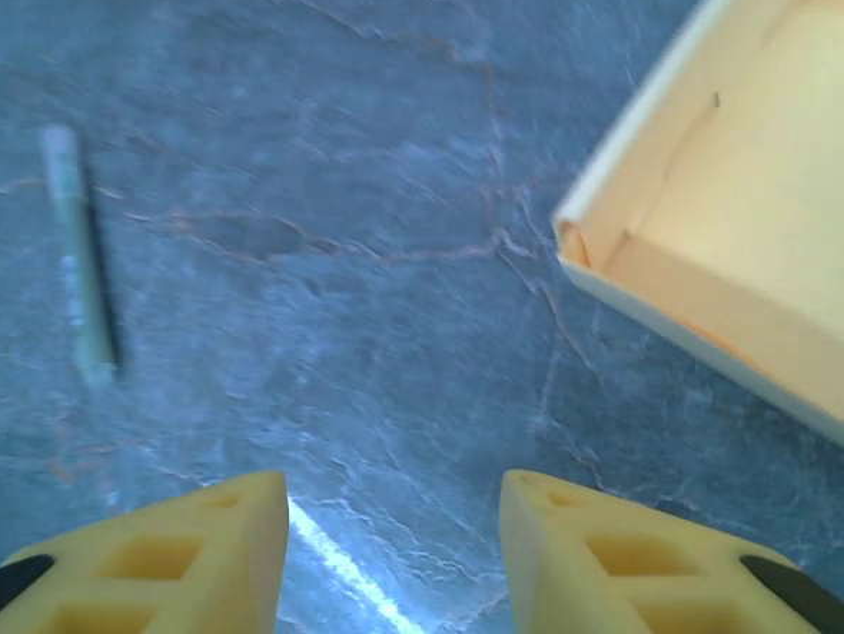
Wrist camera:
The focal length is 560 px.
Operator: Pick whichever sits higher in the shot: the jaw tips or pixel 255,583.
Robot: the jaw tips
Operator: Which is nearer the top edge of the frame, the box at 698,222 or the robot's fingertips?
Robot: the box at 698,222
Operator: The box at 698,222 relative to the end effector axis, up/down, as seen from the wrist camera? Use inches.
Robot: up 0.9
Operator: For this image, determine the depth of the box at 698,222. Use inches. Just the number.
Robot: 5.8
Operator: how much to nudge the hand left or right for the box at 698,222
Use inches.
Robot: right 3.2
